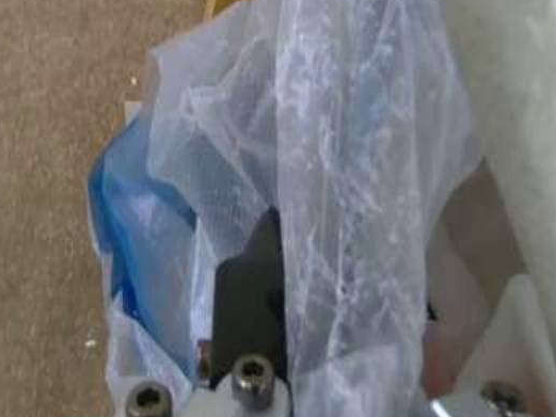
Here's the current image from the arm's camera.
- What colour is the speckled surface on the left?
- The speckled surface on the left is brown.
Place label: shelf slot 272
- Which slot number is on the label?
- Slot 272
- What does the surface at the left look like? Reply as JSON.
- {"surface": "brown, speckled, carpet-like"}
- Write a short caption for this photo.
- A gripper reaches toward crumpled, translucent plastic seen from above.
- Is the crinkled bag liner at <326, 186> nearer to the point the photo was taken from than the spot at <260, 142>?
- Yes.
